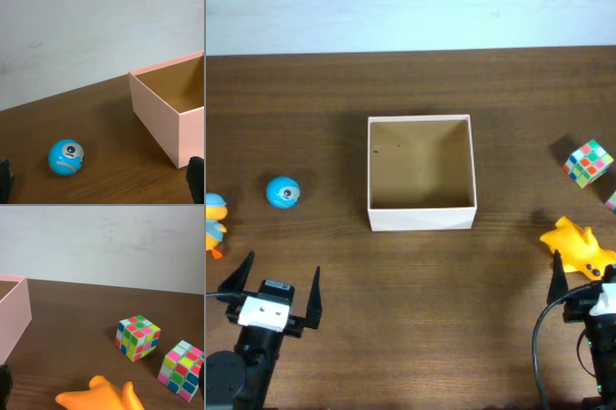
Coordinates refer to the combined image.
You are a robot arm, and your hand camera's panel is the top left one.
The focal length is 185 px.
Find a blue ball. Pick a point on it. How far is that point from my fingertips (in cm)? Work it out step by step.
Where the fingertips would meet: pixel (99, 167), depth ≈ 9.5 cm
Blue ball: pixel (66, 157), depth ≈ 28.6 cm
Forward = object depth − fingertip depth = 28.6 − 9.5 = 19.1 cm
Right of the fingertips ≈ -5.3 cm
Down from the fingertips ≈ 5.1 cm
Total distance = √(forward² + right² + down²) = √(19.1² + (-5.3)² + 5.1²) = 20.5 cm
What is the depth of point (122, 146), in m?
0.351
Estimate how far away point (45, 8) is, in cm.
50.3
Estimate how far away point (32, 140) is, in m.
0.428
